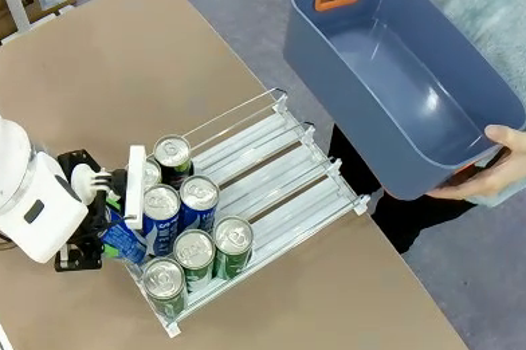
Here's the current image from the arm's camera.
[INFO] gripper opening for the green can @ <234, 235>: 43 mm
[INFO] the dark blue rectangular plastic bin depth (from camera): 614 mm
